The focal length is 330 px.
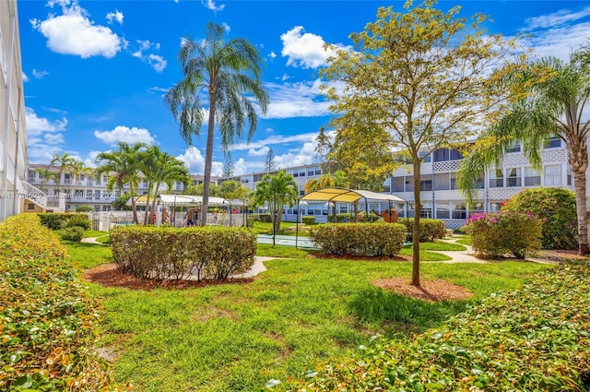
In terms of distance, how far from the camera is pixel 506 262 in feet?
35.1

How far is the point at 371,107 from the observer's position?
6785 mm

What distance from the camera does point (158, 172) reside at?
23.0m

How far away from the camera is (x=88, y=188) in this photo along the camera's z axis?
198ft

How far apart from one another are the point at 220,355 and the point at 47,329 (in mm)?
2189

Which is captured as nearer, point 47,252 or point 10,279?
point 10,279

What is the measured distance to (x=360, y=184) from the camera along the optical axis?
106ft

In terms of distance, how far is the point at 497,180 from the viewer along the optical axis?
1112 inches

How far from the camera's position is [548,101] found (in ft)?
35.9

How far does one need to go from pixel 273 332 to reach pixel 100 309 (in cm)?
242

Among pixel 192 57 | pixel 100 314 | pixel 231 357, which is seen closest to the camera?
pixel 100 314

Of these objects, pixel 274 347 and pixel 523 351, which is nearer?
pixel 523 351

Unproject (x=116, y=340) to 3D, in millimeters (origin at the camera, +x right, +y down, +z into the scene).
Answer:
(-2286, 1855, 4195)

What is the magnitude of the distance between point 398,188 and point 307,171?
52.0 feet

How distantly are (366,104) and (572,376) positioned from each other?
561cm

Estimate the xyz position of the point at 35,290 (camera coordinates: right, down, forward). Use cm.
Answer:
(-207, 75, 262)

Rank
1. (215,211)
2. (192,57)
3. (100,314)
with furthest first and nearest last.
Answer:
1. (215,211)
2. (192,57)
3. (100,314)

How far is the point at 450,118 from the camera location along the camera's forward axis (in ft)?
23.5

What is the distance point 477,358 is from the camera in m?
2.20

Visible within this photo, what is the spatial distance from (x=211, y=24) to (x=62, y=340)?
1395 cm

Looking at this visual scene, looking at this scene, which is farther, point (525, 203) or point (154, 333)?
point (525, 203)

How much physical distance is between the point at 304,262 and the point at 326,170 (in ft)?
95.6

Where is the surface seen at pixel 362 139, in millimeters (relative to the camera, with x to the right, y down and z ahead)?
(1468, -1218, 7090)
